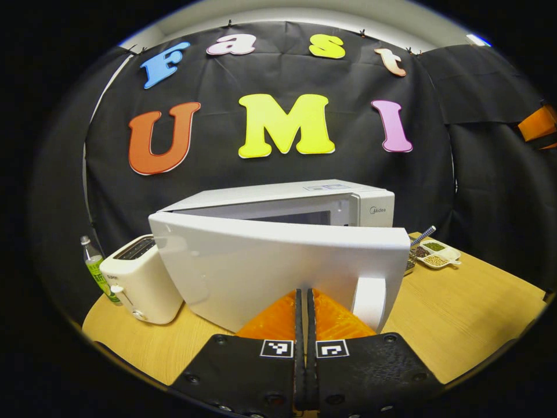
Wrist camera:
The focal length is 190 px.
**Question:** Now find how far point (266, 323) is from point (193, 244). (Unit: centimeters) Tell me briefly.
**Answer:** Straight line: 12.3 cm.

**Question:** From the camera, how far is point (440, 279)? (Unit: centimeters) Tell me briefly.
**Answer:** Approximately 29.3 cm.

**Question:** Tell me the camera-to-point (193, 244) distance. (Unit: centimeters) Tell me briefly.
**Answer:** Roughly 17.9 cm.

